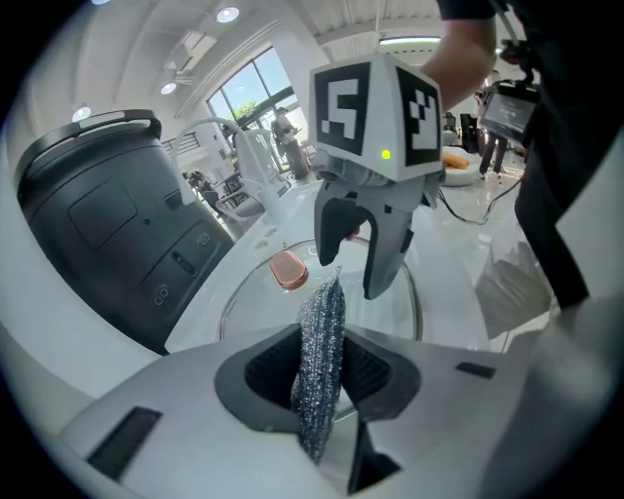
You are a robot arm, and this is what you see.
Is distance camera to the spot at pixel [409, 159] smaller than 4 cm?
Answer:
No.
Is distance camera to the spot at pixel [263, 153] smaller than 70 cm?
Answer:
No.
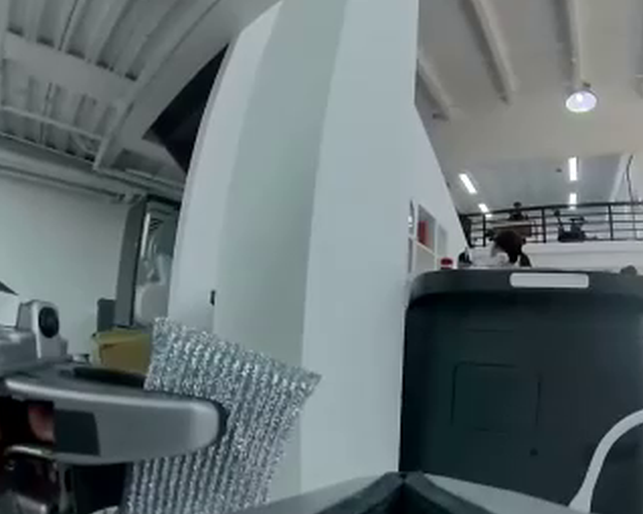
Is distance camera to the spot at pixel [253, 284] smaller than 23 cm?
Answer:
No.
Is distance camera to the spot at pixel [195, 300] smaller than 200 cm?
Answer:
Yes.
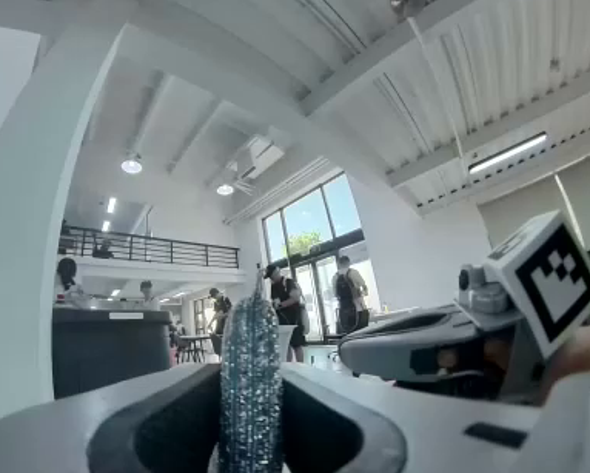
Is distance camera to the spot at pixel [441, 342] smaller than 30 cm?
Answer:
Yes.
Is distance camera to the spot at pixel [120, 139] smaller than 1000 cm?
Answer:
Yes.
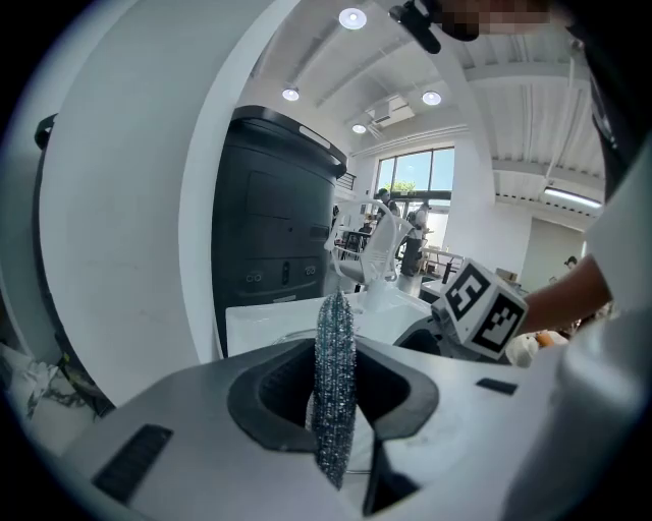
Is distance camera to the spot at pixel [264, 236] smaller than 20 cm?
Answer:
No.
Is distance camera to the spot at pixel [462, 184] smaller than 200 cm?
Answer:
No.
